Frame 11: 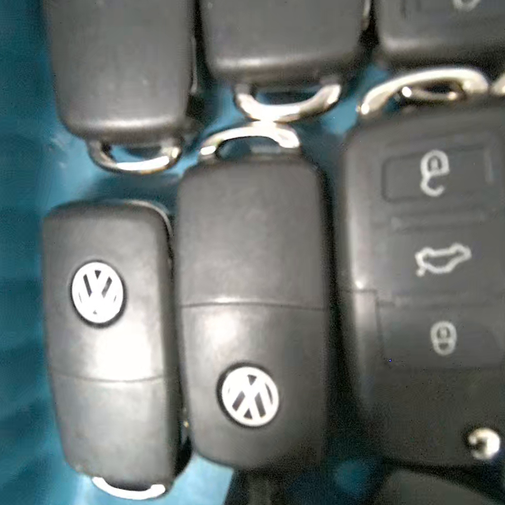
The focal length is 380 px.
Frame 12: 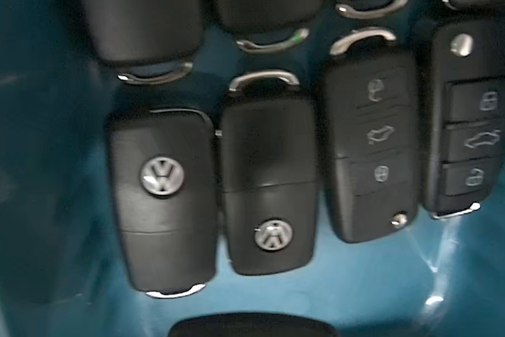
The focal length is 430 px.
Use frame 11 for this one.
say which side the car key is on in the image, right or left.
Left
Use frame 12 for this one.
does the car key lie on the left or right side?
Left
